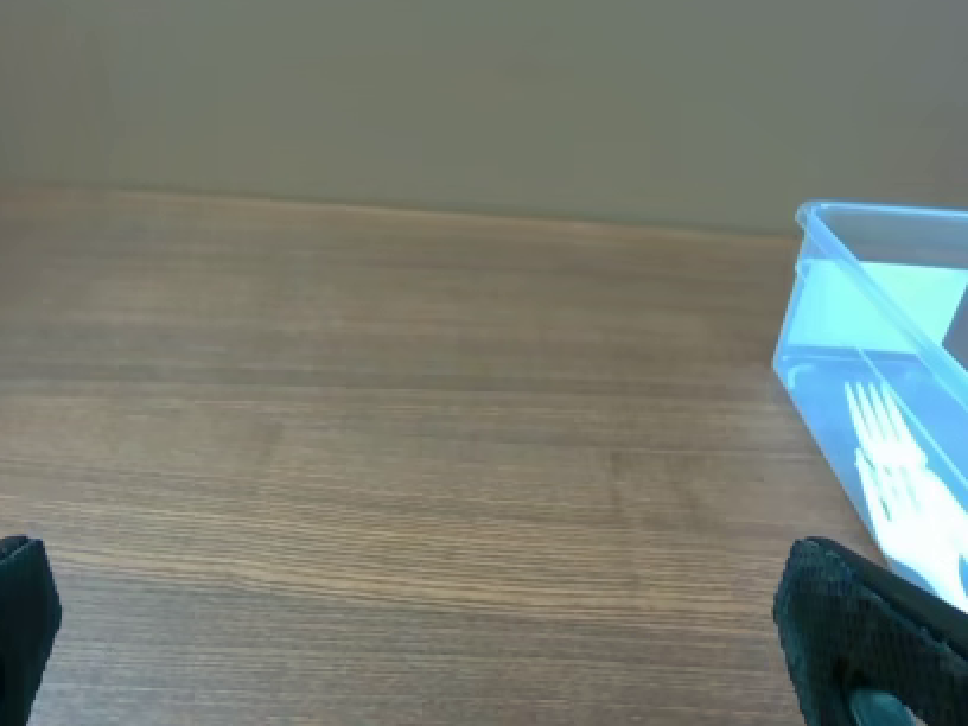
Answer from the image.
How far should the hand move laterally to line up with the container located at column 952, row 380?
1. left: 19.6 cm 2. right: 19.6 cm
2
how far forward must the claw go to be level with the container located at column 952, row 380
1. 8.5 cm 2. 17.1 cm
2
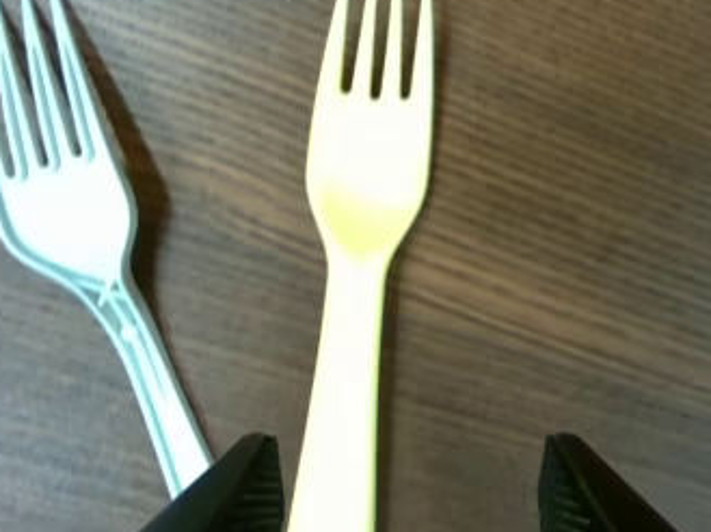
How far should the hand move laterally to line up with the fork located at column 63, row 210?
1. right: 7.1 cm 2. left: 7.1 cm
2
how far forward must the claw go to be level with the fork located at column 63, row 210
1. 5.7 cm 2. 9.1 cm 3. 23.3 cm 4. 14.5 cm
1
